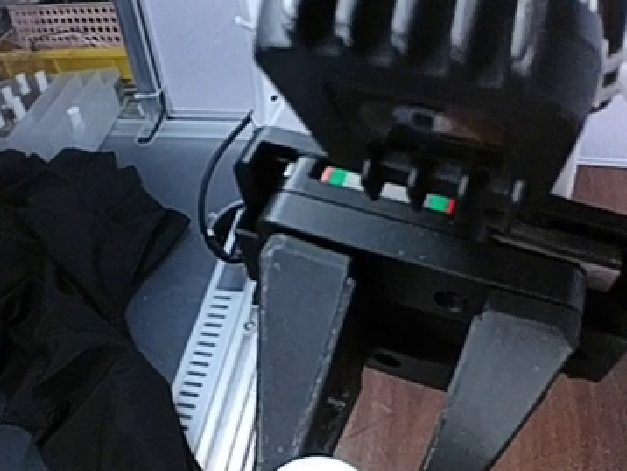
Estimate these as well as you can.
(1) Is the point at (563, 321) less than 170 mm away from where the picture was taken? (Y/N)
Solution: Y
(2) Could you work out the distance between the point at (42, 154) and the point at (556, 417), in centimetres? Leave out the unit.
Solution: 67
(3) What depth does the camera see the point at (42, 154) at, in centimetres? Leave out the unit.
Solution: 72
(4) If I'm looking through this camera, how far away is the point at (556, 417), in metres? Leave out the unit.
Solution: 0.46
